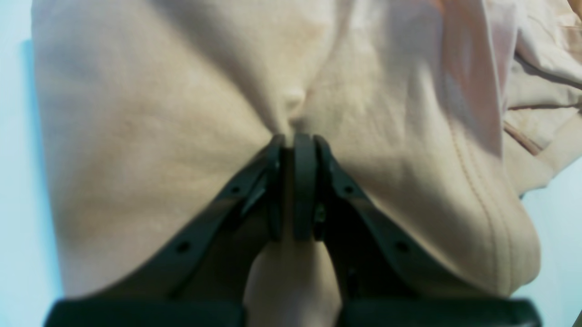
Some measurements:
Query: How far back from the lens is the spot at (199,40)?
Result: 10.9cm
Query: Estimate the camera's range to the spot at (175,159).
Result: 10.4cm
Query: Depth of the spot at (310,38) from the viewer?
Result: 12.2cm
